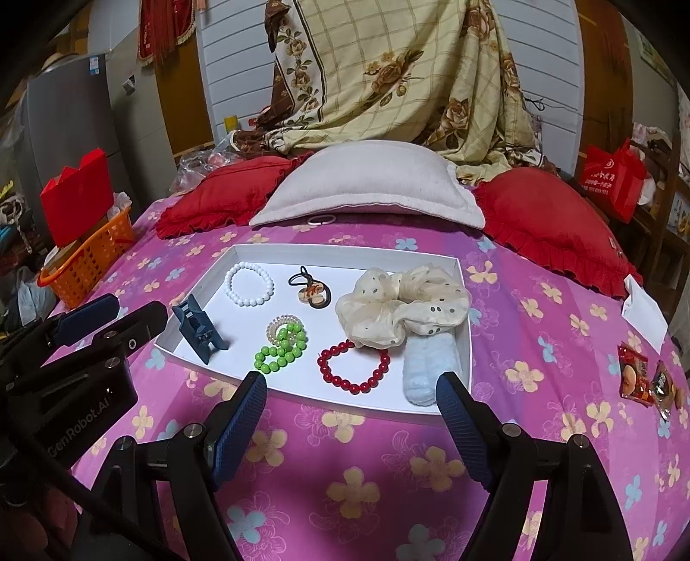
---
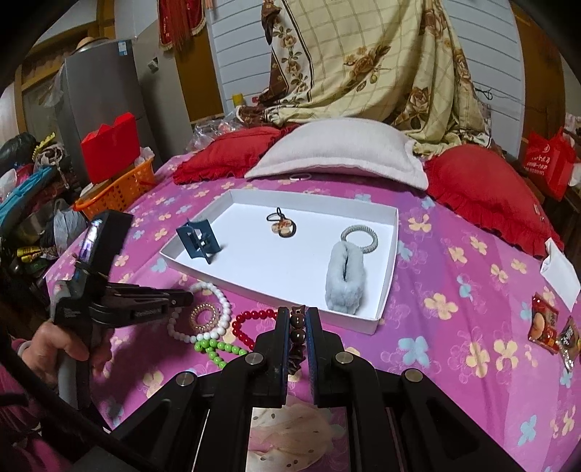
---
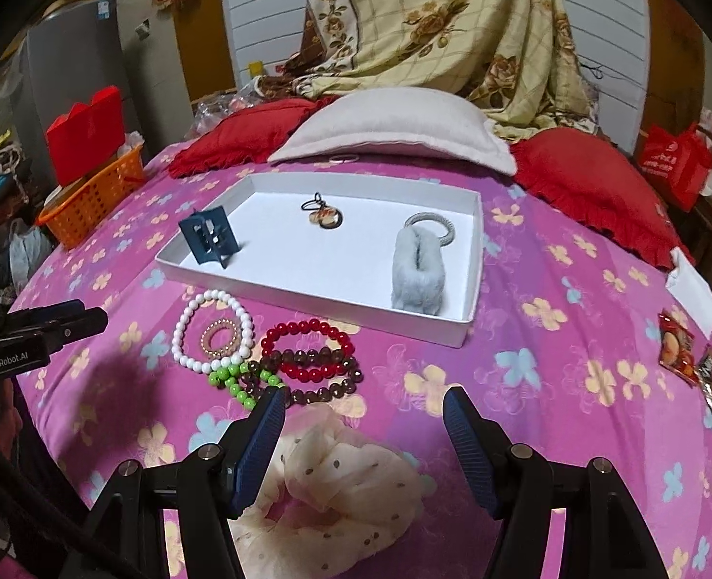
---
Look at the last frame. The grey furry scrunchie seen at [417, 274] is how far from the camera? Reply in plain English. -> The depth of the grey furry scrunchie seen at [417, 274] is 20.8 centimeters.
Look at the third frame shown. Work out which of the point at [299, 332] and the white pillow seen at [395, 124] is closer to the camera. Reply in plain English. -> Of the point at [299, 332] and the white pillow seen at [395, 124], the lower depth value goes to the point at [299, 332].
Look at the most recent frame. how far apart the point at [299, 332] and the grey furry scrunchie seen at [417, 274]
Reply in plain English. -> The estimated distance from the grey furry scrunchie seen at [417, 274] to the point at [299, 332] is 10.7 centimeters.
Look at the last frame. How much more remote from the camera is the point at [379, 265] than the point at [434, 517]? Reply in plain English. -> Subtracting the depth of the point at [434, 517] from that of the point at [379, 265] gives 15.7 centimeters.
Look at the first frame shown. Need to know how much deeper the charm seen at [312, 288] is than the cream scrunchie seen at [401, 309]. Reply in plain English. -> Compared with the cream scrunchie seen at [401, 309], the charm seen at [312, 288] is farther from the lens by 10.1 centimeters.
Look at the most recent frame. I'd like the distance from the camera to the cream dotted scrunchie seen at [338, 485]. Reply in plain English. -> In camera coordinates, the cream dotted scrunchie seen at [338, 485] has a depth of 12.7 centimeters.
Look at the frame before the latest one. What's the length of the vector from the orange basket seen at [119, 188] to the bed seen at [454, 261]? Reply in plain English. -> distance from the orange basket seen at [119, 188] to the bed seen at [454, 261] is roughly 85.0 centimeters
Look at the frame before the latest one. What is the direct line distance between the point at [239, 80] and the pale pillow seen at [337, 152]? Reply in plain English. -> Going straight from the point at [239, 80] to the pale pillow seen at [337, 152] covers 109.5 centimeters.
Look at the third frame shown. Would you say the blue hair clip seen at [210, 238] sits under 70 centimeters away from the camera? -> Yes
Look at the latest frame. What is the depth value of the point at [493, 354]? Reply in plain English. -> The z-distance from the camera to the point at [493, 354] is 21.1 centimeters.
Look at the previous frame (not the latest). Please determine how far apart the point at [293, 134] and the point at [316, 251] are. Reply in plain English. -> Taking depth into account, the point at [293, 134] and the point at [316, 251] are 37.9 centimeters apart.
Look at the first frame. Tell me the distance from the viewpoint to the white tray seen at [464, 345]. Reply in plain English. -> The distance from the camera to the white tray seen at [464, 345] is 23.7 centimeters.
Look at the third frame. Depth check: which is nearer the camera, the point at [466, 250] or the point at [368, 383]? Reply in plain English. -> In the depth comparison of the point at [466, 250] and the point at [368, 383], the closer one is the point at [368, 383].
